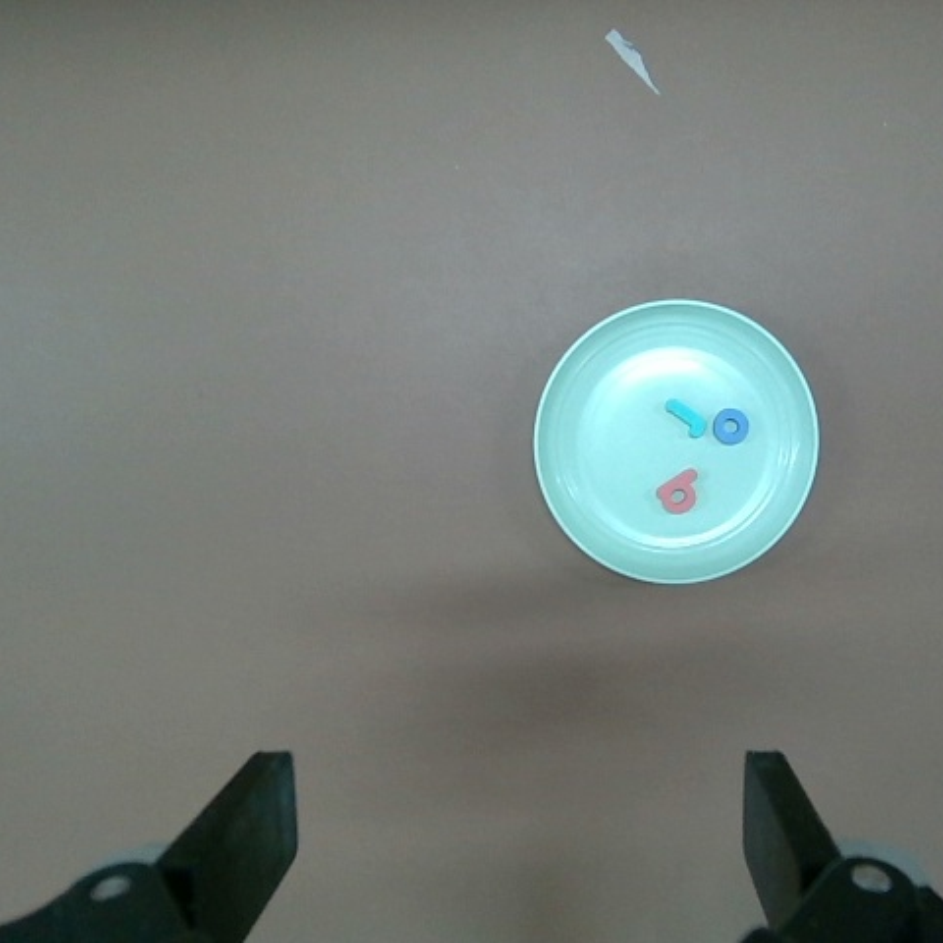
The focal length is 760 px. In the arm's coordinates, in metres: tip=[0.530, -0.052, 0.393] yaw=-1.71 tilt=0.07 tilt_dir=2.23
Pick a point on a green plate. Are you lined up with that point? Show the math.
Green plate: at (674, 433)
Where the gripper would land: (580, 494)
Gap right in the picture ≈ 0.068 m
Gap up in the picture ≈ 0.042 m
Picture right, in the arm's axes = (cos(yaw), sin(yaw)) = (cos(-1.71), sin(-1.71)) = (-0.139, -0.990)
Picture up, in the arm's axes = (-sin(yaw), cos(yaw)) = (0.990, -0.139)
Move = gap right · picture right + gap up · picture up = 0.068 · (-0.139, -0.990) + 0.042 · (0.990, -0.139) = (0.032, -0.073) m
Goal = tip + move = (0.530, -0.052) + (0.032, -0.073) = (0.562, -0.125) m
Length of the move = √(0.032² + (-0.073)²) = 0.080 m
Lined up (within 0.02 m)? 0.080 ≥ 0.02, so no
